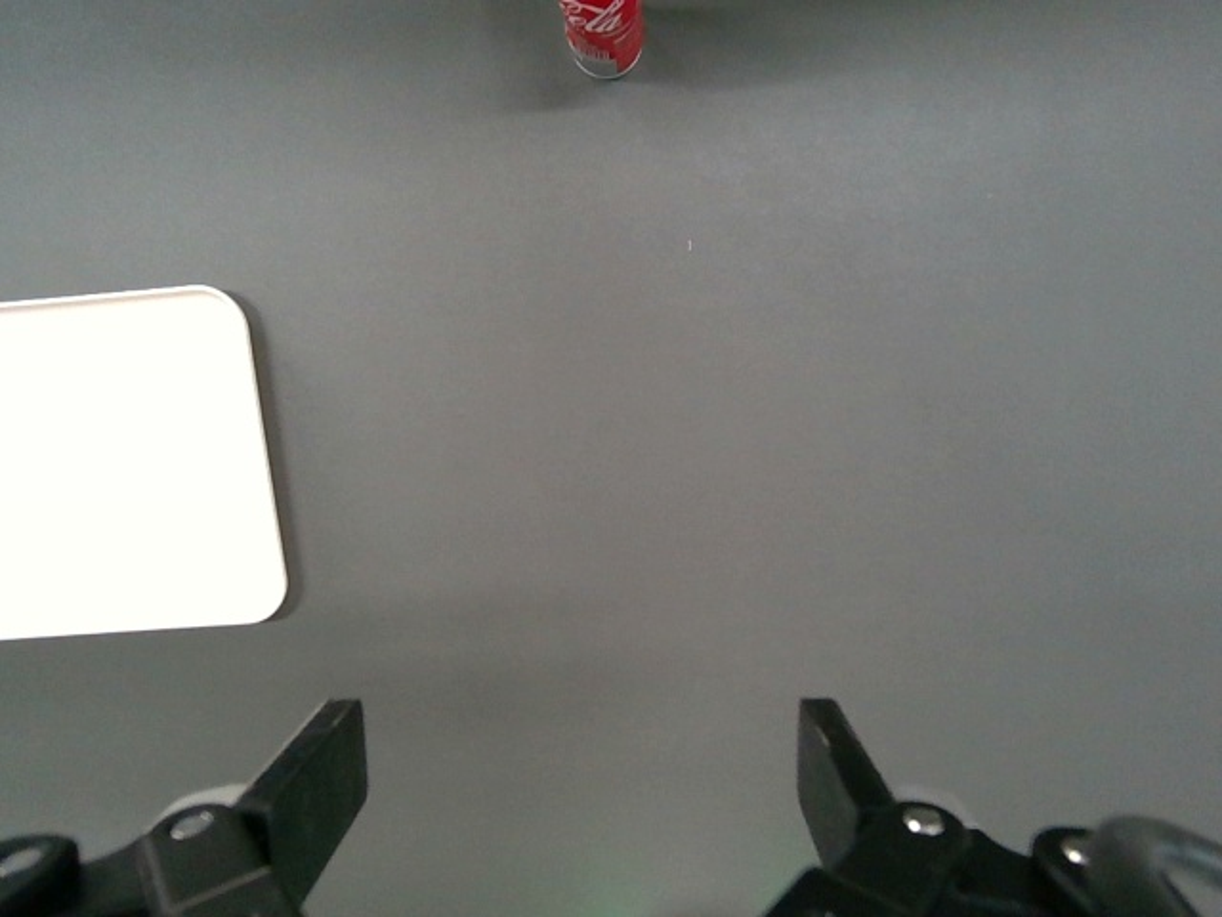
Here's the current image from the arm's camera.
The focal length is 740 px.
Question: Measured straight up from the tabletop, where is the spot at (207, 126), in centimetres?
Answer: about 0.0 centimeters

